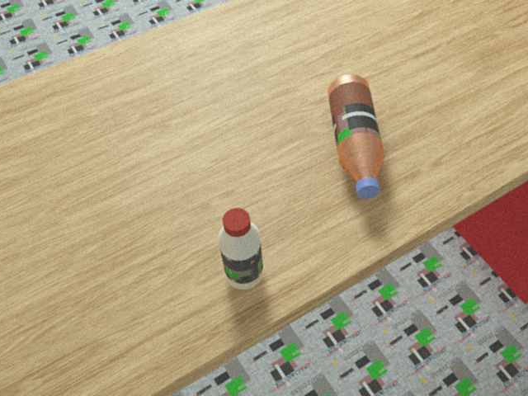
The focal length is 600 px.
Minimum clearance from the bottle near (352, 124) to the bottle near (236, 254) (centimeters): 15.1
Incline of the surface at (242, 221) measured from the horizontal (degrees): 0
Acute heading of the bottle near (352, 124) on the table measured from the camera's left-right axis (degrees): 87
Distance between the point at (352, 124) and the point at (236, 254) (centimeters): 26.1
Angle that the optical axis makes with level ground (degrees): 54
